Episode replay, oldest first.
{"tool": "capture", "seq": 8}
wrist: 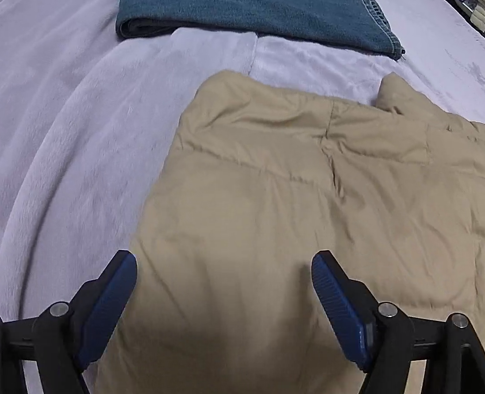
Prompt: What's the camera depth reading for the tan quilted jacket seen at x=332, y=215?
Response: 16.6 cm

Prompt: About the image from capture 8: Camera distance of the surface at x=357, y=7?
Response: 35.6 cm

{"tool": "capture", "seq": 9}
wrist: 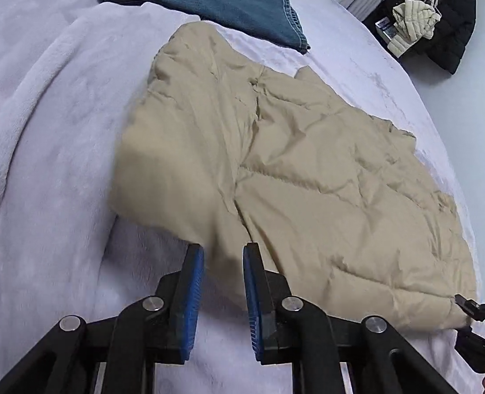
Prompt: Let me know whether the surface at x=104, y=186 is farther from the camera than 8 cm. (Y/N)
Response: Y

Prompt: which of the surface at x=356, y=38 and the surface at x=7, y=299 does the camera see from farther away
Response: the surface at x=356, y=38

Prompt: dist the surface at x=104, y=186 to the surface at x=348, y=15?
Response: 144.1 cm

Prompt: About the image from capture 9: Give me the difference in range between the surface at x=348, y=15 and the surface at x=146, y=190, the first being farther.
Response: 98.0 cm

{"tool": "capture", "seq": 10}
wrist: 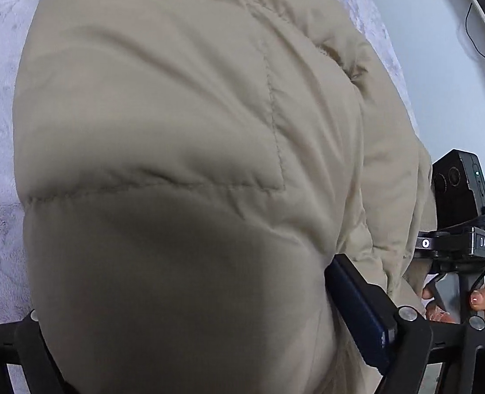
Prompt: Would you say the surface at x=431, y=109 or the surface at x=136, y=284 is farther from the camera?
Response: the surface at x=431, y=109

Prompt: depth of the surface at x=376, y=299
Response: 8.4 cm

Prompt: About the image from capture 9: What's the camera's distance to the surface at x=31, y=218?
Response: 15.5 cm

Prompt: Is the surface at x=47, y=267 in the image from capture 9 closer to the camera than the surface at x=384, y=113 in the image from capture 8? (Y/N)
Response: Y

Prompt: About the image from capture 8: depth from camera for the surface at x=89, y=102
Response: 21.1 cm

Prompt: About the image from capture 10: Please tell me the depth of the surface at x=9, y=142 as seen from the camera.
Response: 11.4 cm

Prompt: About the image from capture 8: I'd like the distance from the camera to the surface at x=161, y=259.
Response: 13.4 cm

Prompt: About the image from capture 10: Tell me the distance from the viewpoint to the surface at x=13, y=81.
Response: 11.7 cm

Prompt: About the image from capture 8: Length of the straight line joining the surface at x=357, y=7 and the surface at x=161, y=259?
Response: 48.0 cm

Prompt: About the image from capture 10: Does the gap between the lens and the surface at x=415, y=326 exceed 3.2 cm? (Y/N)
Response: Y

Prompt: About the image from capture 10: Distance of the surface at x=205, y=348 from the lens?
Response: 6.6 cm

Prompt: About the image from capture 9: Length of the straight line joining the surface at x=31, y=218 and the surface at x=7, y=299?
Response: 6.3 cm

